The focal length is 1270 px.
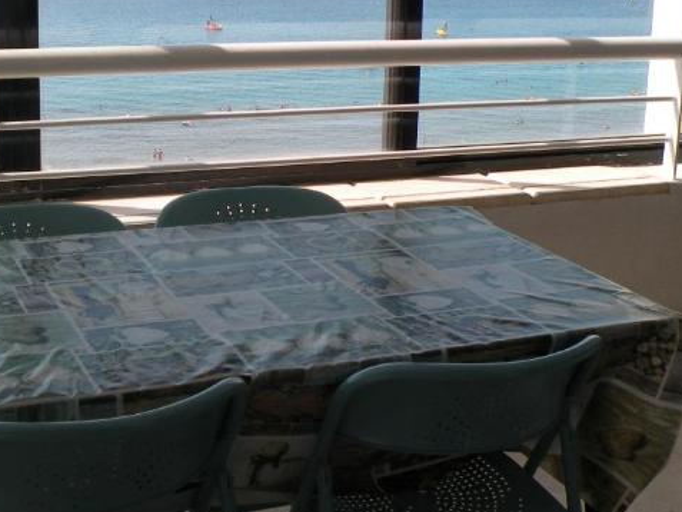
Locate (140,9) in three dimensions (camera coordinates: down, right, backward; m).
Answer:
(-0.79, -0.64, -3.99)

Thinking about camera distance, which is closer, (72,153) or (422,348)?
(422,348)

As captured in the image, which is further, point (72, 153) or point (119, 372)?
point (72, 153)

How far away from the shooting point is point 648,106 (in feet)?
16.2

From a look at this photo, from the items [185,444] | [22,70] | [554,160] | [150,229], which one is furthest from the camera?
[554,160]

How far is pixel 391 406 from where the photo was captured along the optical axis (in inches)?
80.1

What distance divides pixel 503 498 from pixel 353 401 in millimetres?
499

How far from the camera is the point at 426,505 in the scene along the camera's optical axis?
2.35 metres

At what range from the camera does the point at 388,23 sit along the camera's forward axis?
4.33m

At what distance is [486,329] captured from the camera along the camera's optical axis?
2.25 metres

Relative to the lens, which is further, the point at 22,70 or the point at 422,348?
the point at 22,70

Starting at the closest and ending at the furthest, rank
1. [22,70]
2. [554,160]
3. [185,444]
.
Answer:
[185,444] → [22,70] → [554,160]

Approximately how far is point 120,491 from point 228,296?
595 mm

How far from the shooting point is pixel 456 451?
2.12 metres

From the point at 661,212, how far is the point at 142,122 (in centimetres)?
187

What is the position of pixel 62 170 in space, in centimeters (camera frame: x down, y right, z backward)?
(-26, -86, -384)

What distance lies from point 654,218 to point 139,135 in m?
1.80

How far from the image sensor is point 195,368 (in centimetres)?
203

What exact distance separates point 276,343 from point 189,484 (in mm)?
271

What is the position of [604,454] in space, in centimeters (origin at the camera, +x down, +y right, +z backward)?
(36, 48, -243)

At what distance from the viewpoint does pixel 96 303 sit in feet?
7.58

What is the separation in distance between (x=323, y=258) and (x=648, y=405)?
70cm

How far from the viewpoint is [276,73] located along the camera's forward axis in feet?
14.0
